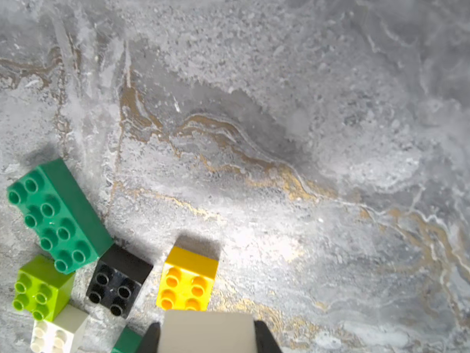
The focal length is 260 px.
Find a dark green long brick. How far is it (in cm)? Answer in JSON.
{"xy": [47, 195], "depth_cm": 16.1}
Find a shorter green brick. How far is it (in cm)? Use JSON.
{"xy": [129, 340], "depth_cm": 19.8}
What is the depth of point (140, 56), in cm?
14.3
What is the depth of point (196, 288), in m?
0.152
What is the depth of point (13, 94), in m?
0.164
